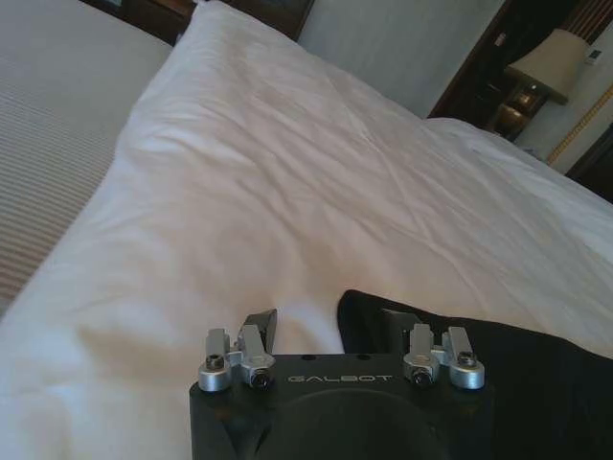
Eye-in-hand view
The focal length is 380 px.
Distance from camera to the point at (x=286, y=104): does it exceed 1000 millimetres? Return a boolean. False
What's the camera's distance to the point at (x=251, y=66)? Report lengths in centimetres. 76.6 centimetres.
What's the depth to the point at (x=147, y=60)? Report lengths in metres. 1.015 metres.
